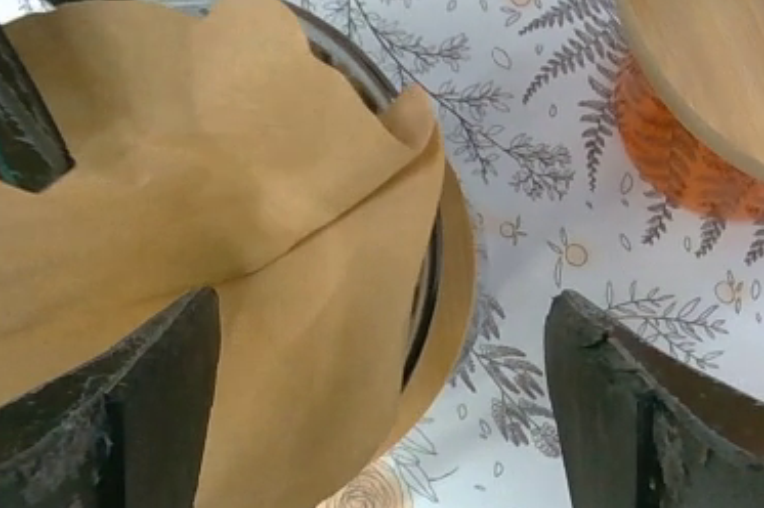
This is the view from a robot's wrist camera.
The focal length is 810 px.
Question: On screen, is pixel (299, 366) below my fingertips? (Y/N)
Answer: Y

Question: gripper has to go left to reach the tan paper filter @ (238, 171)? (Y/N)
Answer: Y

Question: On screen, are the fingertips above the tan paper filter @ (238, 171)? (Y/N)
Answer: N

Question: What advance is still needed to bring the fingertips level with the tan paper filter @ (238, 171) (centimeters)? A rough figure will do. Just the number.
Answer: 2

